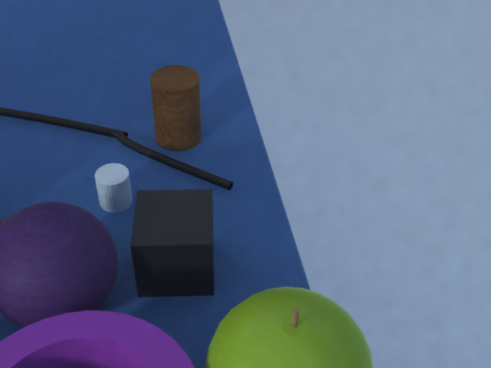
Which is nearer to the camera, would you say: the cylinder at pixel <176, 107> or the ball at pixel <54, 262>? the ball
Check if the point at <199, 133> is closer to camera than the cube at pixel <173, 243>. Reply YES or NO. NO
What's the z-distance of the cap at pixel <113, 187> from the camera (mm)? 390 mm
